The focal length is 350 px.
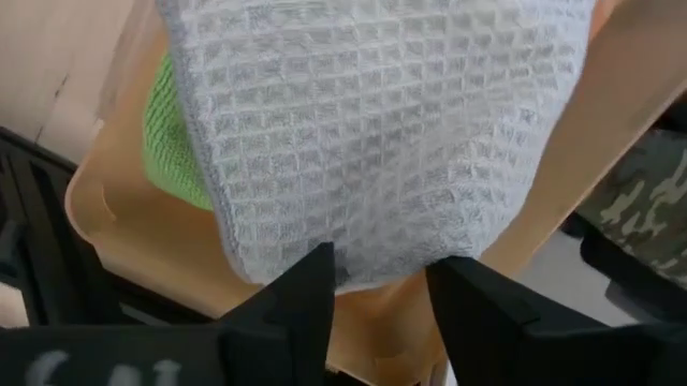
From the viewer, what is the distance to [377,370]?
7.49 inches

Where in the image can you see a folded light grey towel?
[375, 128]

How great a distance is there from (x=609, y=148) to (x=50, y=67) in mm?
284

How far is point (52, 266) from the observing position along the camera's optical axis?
0.443 feet

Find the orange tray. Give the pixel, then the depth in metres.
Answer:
(141, 267), 0.153 metres

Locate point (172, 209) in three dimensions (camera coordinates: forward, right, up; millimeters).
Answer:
(181, -91, -7)

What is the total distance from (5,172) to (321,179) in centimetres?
16.5

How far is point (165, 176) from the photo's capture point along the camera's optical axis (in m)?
0.16

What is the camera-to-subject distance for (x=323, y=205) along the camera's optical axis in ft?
0.36

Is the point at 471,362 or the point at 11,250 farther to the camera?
the point at 11,250

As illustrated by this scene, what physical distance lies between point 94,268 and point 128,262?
0.01m

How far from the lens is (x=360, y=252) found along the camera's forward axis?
0.11m

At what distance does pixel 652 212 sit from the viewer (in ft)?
1.53

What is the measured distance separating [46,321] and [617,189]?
60.8cm

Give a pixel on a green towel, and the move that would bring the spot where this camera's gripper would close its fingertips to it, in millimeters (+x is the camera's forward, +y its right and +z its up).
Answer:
(176, 150), offset (43, -85, 39)

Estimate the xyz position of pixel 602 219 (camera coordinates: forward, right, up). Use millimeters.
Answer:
(505, 376, -33)

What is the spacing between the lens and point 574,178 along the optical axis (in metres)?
0.17

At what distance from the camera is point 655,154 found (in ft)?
1.53

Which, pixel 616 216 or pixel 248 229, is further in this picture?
pixel 616 216
